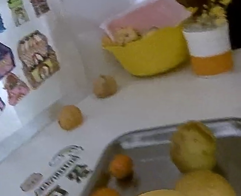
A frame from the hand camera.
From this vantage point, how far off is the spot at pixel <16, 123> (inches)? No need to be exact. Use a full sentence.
The spot at pixel <16, 123> sits 19 inches from the camera.
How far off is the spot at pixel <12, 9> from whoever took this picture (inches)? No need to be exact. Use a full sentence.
Looking through the camera, the spot at pixel <12, 9> is about 19 inches away.
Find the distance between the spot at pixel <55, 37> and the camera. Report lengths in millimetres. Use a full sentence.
In camera coordinates, the spot at pixel <55, 37> has a depth of 554 millimetres.
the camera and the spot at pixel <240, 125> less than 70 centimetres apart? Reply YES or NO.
YES
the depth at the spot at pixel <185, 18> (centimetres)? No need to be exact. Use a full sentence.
The distance between the lens and the spot at pixel <185, 18> is 52 centimetres.
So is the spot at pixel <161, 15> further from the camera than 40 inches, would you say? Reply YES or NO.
NO
